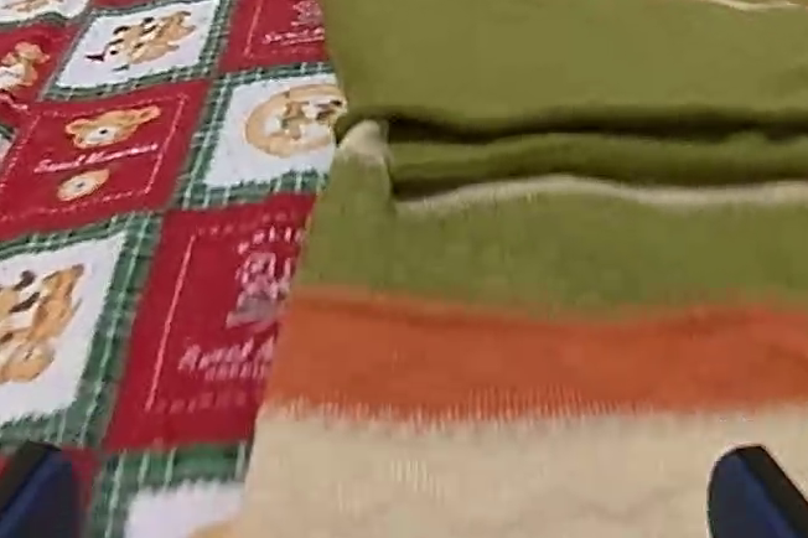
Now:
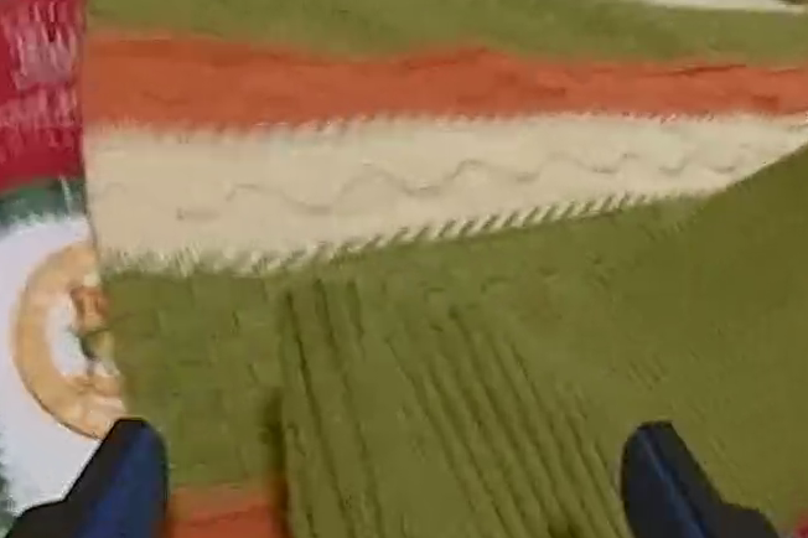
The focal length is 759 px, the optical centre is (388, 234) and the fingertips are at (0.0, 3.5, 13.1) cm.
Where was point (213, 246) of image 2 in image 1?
out of view
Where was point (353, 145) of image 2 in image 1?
[549, 446]
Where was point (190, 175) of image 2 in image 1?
[350, 472]
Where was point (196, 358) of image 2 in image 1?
out of view
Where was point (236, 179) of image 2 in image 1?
[399, 482]
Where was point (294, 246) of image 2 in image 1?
out of view
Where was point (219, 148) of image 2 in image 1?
[393, 440]
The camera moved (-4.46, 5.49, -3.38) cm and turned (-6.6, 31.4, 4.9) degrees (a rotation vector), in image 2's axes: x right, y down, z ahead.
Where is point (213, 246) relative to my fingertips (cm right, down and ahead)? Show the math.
Match in image 1: out of view, so can't triangulate
Depth by eye ≈ 16.8 cm
Right of the camera = (x − centre x) × depth ÷ focal length = (213 − 388) × 16.8 ÷ 759 = -3.9 cm
Down from the camera = (y − centre y) × depth ÷ focal length = (246 − 234) × 16.8 ÷ 759 = 0.3 cm
From the fingertips = (right, down, depth) − fingertips = (-3.9, 0.3, 16.8) − (0.0, 3.5, 13.1) = (-3.9, -3.2, 3.7) cm
Between the fingers? no
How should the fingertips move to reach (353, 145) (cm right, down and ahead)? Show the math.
Match in image 1: (549, 446)
Lens distortion: small
Without the rotation = (549, 446) rotated by (6.6, -31.4, -4.9) degrees = (136, 361)
Shift in x = 136 − 353 = -217 px
Pixels from centre = 136 − 388 = -252 px
Depth = (focal length × move right − pixels from centre × move ahead) ÷ shift = (759 × (-4.46) − (-252) × (-3.38)) ÷ (-217) = (-3385.14 − 851.76) ÷ (-217) = -4236.9 ÷ (-217) = 19.5 cm
Right of the camera = (x − centre x) × depth ÷ focal length = (353 − 388) × 19.5 ÷ 759 = -0.9 cm
Down from the camera = (y − centre y) × depth ÷ focal length = (145 − 234) × 19.5 ÷ 759 = -2.3 cm
From the fingertips = (right, down, depth) − fingertips = (-0.9, -2.3, 19.5) − (0.0, 3.5, 13.1) = (-0.9, -5.8, 6.4) cm
Between the fingers? no
